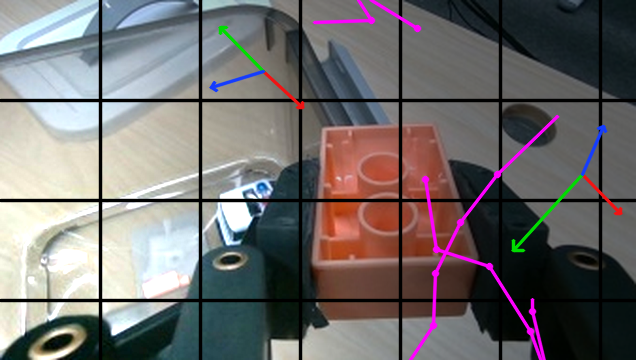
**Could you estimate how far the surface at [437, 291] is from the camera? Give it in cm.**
8.3 cm

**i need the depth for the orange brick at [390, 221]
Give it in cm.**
9.5 cm

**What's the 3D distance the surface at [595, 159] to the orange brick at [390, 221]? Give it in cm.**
32.5 cm

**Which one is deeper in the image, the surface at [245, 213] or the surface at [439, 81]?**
The surface at [439, 81]

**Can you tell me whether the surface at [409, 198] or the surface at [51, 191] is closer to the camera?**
The surface at [409, 198]

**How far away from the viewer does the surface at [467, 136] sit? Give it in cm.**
34.8 cm

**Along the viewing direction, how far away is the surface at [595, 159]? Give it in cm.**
33.1 cm

